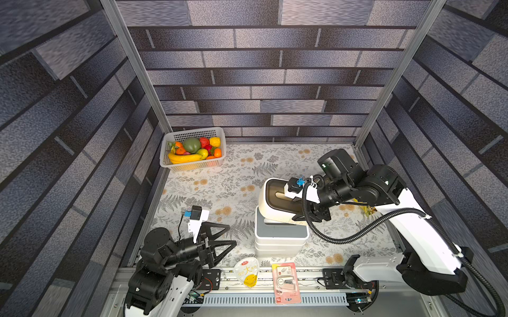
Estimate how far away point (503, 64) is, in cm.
52.0
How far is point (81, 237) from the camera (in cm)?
60.9
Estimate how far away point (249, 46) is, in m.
0.84
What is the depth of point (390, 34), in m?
0.81
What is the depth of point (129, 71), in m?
0.84
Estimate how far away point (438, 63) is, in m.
0.71
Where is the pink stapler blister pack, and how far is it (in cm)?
(285, 276), 75.1 cm
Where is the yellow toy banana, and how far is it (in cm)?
(173, 158), 105.6 cm
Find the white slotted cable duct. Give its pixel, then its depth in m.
(252, 299), 0.721 m
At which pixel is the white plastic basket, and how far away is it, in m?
(191, 149), 1.091 m
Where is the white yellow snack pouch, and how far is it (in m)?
(246, 269), 0.698 m
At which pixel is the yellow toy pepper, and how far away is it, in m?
(215, 141), 1.168 m
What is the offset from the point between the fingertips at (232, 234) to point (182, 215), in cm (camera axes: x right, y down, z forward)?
-13.0, -7.2, -5.3
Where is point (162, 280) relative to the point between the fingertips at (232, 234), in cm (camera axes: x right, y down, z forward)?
-15.1, 6.4, -11.8
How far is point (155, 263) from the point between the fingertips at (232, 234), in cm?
20.7
